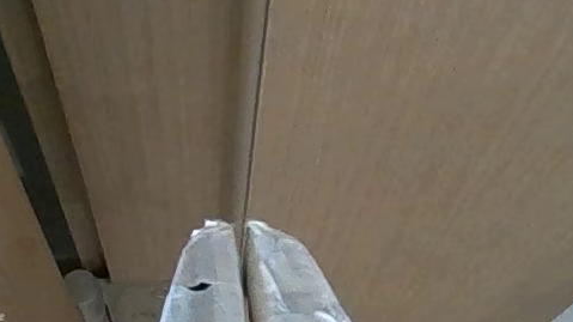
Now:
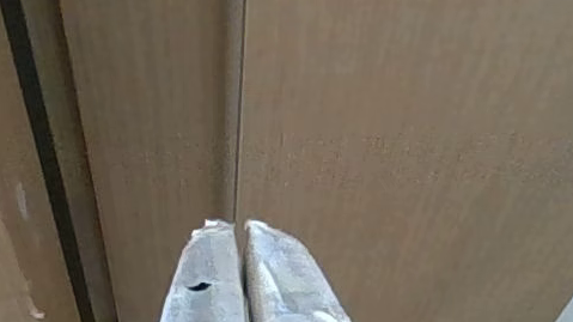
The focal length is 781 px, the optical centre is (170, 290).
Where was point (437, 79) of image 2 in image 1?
[539, 8]
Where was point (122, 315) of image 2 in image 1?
[109, 258]
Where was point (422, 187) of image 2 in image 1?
[492, 136]
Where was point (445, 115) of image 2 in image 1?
[540, 53]
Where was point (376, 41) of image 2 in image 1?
out of view
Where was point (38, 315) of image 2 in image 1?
out of view
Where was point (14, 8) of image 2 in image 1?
out of view
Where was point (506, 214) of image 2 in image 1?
out of view
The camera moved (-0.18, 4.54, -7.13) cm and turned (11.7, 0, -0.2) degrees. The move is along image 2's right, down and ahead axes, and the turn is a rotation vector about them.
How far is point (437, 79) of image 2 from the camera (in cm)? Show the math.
Same point in image 1: (539, 8)
Lens distortion: small
With the camera's turn undone = (539, 8) rotated by (-11.7, 0, 0.2) degrees = (521, 179)
Disparity in y = 179 - 79 = 100 px
Pixels from centre = 179 - 290 = -111 px
Depth = (focal length * move down - pixels from centre * move ahead) / disparity = (781 * 4.54 - (-111) * (-7.13)) / 100 = (3545.74 - 791.43) / 100 = 2754.31 / 100 = 27.5 cm
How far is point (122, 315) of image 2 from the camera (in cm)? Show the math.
Same point in image 1: (109, 258)
Lens distortion: small
With the camera's turn undone = (109, 258) rotated by (-11.7, 0, 0.2) degrees = (108, 418)
Disparity in y = 418 - 315 = 103 px
Pixels from centre = 418 - 290 = 128 px
Depth = (focal length * move down - pixels from centre * move ahead) / disparity = (781 * 4.54 - 128 * (-7.13)) / 103 = (3545.74 - (-912.64)) / 103 = 4458.38 / 103 = 43.3 cm
